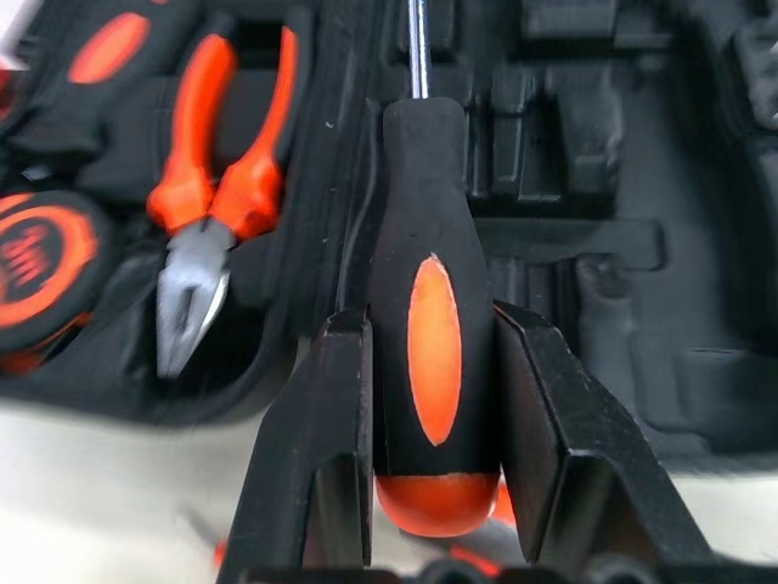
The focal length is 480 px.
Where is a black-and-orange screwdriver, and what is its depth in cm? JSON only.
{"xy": [435, 443], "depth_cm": 7.5}
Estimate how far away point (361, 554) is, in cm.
6.4
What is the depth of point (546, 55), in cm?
18.8
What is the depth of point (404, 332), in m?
0.080
